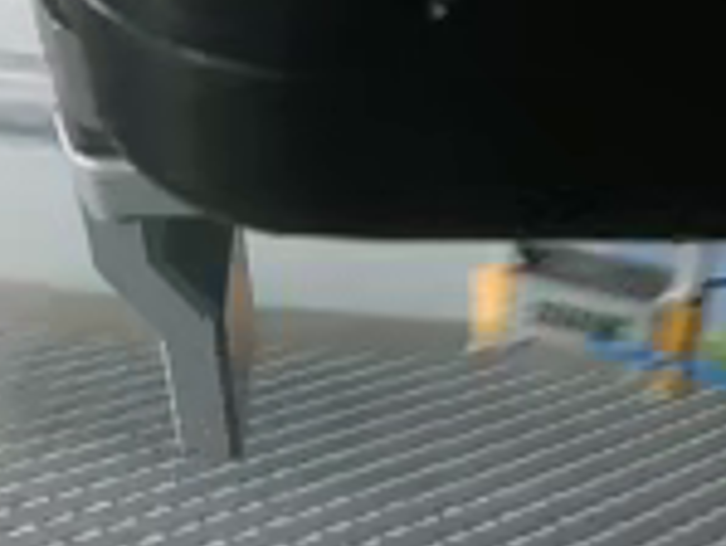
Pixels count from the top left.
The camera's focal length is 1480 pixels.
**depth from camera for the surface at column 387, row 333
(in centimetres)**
68.3

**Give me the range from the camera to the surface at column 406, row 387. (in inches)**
24.4

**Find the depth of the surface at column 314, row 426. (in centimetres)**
57.1

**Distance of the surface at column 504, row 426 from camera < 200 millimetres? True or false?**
false

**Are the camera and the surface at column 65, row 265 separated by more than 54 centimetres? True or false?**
true

